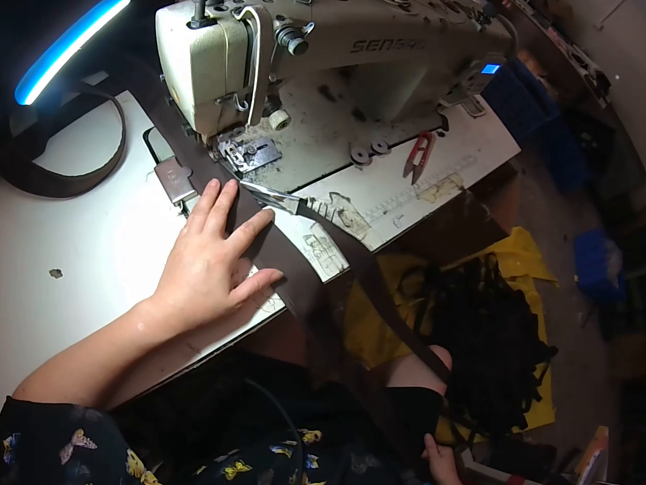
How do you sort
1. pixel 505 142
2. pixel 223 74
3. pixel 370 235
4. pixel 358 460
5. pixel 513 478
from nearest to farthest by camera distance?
pixel 223 74
pixel 358 460
pixel 370 235
pixel 505 142
pixel 513 478

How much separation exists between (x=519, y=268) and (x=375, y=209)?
1.47 metres

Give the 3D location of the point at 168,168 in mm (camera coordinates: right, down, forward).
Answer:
(-184, -95, 346)

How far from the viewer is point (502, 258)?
4.778 feet

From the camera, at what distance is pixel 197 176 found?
35.3cm

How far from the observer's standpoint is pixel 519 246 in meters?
1.58

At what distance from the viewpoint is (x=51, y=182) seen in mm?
268

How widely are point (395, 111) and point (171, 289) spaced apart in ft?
1.33

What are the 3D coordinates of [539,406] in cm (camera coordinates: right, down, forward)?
(128.3, 85.4, 130.2)

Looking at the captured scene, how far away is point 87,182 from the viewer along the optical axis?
290 mm

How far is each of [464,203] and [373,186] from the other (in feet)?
2.05

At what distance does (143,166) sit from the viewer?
346 mm

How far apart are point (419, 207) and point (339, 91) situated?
222mm

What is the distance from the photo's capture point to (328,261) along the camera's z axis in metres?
0.38

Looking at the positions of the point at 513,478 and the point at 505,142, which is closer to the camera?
the point at 505,142

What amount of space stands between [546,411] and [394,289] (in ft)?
4.37

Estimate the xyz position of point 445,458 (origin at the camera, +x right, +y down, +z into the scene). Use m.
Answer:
(0.260, 0.406, 0.480)

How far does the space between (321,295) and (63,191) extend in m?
0.34

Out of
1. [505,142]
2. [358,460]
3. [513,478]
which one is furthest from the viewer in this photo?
[513,478]

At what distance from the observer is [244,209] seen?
361 mm

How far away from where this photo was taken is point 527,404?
1.28 meters

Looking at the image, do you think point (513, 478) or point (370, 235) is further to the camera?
point (513, 478)
